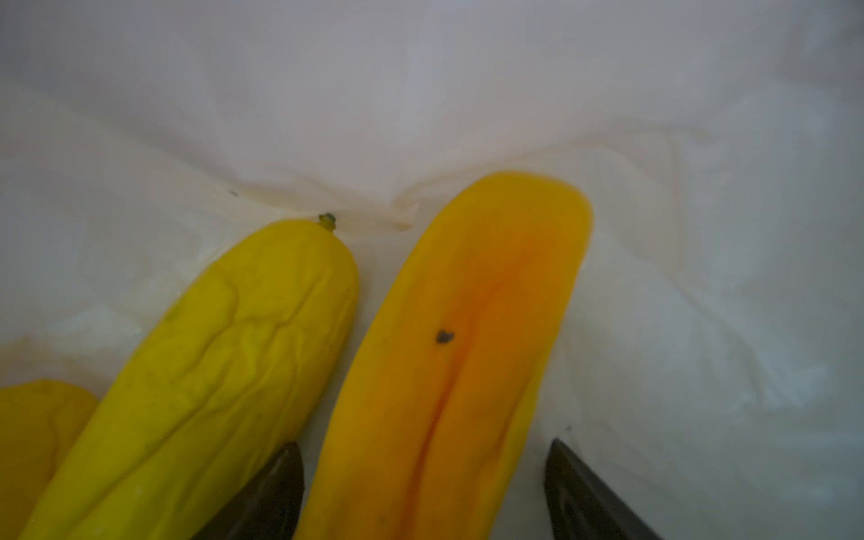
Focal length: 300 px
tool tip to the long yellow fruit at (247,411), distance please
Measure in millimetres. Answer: 55
